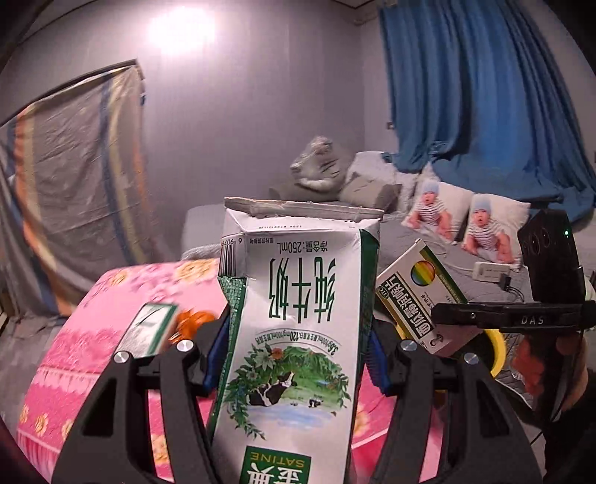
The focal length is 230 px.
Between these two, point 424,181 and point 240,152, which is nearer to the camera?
point 424,181

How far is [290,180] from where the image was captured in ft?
6.968

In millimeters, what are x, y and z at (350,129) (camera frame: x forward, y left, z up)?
(2309, -588, 1272)

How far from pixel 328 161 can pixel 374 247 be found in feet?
6.920

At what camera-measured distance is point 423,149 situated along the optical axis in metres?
1.586

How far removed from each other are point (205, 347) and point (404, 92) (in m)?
2.318

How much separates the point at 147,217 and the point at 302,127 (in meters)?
1.621

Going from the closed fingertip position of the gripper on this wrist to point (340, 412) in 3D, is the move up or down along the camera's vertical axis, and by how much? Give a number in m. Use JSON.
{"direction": "down", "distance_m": 0.026}

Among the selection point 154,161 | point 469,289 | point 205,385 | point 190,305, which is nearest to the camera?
point 205,385

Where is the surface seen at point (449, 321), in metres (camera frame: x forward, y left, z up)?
(0.161, -0.133, -0.070)

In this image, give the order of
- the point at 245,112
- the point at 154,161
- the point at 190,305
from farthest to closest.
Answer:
the point at 245,112, the point at 154,161, the point at 190,305

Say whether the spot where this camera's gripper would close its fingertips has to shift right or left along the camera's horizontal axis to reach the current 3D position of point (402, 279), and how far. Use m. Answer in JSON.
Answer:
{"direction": "right", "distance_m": 0.099}

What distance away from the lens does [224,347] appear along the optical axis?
0.083m

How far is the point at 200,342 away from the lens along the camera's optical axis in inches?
3.10

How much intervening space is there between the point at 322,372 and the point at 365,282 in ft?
0.132

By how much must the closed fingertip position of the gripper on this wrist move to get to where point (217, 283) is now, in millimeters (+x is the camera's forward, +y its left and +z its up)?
(411, 201, -70)

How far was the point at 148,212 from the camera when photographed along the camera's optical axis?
1283 millimetres

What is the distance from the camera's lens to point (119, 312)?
40.2cm

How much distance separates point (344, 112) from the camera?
220.8 centimetres

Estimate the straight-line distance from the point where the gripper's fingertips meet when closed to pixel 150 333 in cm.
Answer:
31.6

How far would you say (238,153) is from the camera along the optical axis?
1.878 metres

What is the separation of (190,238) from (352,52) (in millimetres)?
2686

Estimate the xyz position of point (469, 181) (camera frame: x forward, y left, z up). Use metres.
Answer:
(1.162, -1.125, 0.397)

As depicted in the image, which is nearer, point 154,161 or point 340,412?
point 340,412

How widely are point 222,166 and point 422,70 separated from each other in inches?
79.21

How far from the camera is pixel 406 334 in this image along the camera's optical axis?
0.628 feet

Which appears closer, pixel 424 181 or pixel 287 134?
pixel 424 181
